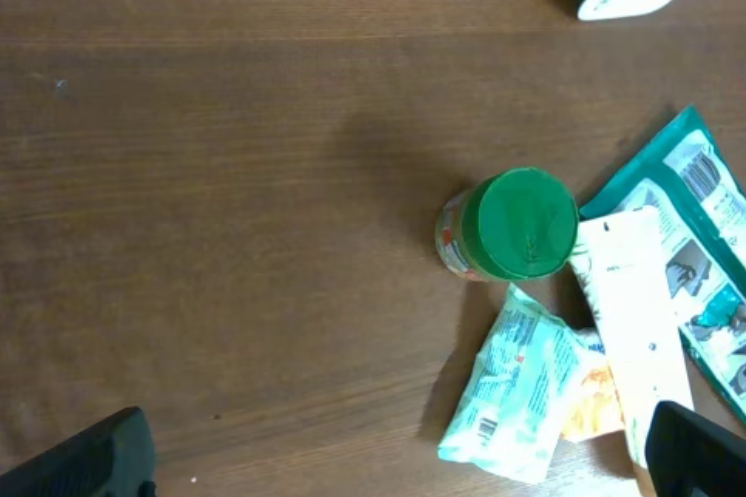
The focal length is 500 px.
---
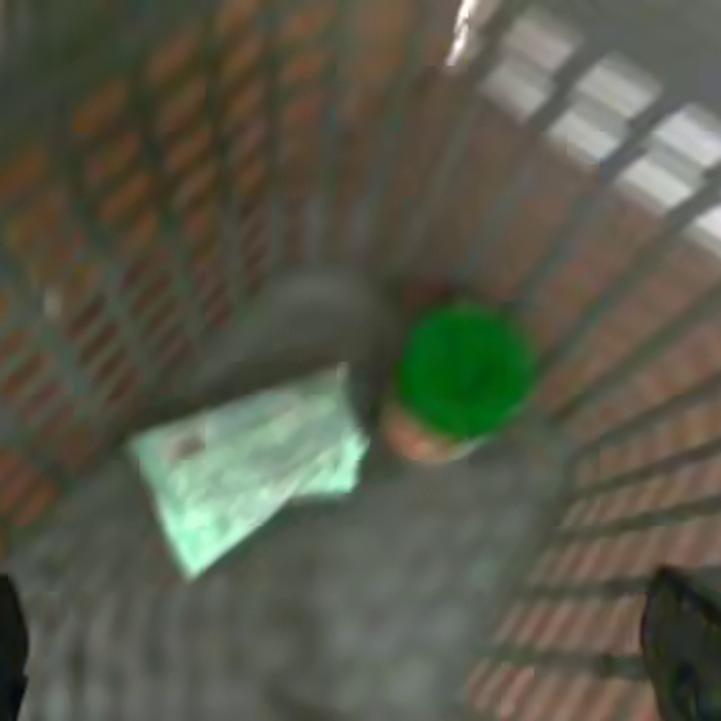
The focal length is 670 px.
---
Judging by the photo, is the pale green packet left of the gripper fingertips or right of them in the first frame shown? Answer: right
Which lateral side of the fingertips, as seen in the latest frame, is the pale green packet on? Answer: left
